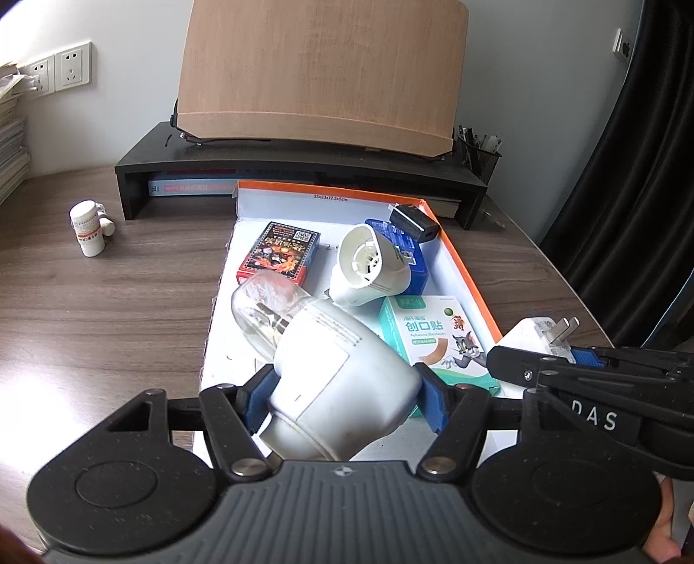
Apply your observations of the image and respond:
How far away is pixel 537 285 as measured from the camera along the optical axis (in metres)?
0.393

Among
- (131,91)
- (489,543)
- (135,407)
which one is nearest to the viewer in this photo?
(489,543)

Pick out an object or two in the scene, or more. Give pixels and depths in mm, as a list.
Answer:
- orange-edged box [471,282]: 278 mm
- pill bottle [89,228]: 256 mm

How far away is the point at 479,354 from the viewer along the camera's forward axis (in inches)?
9.37

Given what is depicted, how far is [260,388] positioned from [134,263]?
268 mm

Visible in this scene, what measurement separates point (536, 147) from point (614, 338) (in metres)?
0.508

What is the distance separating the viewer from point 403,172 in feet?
1.235

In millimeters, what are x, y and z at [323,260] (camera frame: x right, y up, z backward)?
(-22, 37, -337)

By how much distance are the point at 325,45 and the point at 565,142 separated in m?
0.647

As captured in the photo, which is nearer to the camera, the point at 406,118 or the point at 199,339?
the point at 199,339

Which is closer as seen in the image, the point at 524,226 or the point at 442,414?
the point at 442,414

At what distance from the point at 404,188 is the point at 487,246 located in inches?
5.92

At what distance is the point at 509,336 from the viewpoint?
16.2cm

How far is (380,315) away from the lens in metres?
0.275

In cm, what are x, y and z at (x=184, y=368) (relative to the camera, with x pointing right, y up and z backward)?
(-12.2, -5.5, -22.0)

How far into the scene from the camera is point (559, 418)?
0.239ft

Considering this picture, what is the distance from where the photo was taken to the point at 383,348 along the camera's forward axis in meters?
0.121

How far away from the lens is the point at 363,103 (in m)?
0.376
